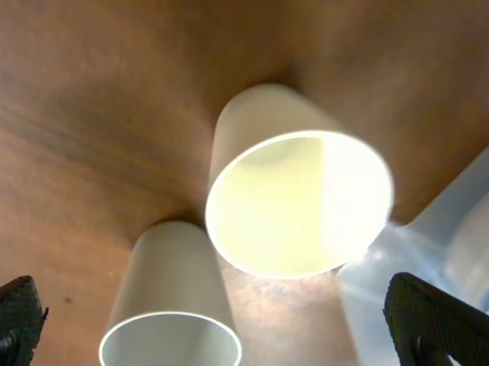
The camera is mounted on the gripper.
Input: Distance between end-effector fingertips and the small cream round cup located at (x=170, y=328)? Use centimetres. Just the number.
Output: 16.8
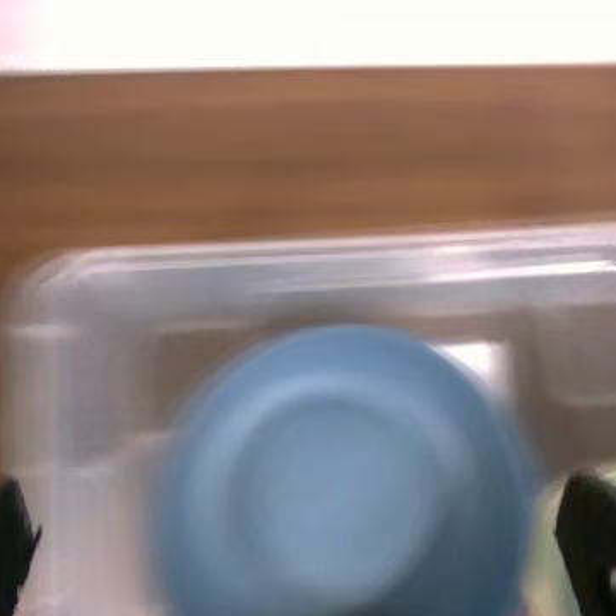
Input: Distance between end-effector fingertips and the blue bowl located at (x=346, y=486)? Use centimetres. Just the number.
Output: 24.7
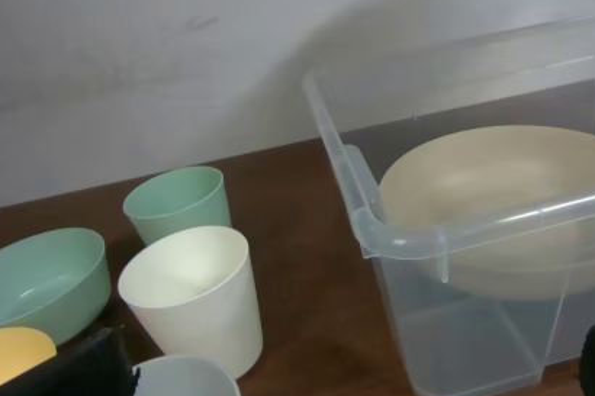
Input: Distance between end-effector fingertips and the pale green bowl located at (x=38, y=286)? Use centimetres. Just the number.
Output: 43.2
